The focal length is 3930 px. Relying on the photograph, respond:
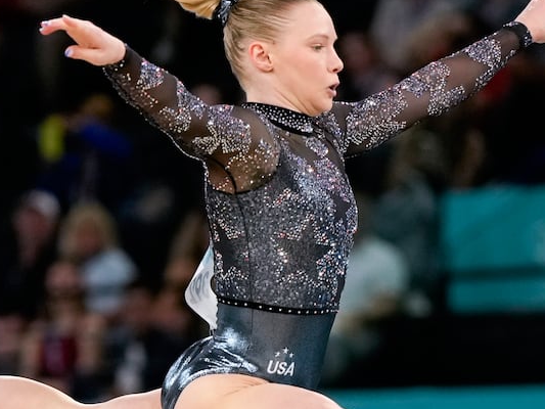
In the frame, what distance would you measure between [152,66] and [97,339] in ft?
28.7

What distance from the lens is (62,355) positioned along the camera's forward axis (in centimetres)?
1642

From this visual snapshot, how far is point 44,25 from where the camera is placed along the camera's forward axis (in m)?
7.35

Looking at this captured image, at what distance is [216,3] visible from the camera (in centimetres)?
846

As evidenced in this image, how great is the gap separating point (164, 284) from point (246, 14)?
8535 mm

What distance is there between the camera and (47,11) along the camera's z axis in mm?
20513

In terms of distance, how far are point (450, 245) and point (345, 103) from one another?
7363mm

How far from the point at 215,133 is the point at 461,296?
330 inches

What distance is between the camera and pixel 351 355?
16093mm

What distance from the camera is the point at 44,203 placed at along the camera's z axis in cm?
1780

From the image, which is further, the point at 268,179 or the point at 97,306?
the point at 97,306

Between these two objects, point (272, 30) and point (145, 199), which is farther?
point (145, 199)

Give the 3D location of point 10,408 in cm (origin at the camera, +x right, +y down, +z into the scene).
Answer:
(-57, 44, 851)

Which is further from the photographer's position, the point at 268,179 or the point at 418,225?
the point at 418,225

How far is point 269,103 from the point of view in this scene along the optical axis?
8336 mm

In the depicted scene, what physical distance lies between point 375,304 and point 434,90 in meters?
7.20

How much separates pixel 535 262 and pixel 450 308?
41cm

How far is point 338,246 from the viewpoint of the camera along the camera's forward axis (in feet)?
26.9

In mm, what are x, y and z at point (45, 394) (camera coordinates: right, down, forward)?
(-495, 414, 8586)

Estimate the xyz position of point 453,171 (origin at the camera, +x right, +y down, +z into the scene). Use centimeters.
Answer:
(76, -14, 1652)

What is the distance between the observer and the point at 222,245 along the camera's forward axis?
821cm
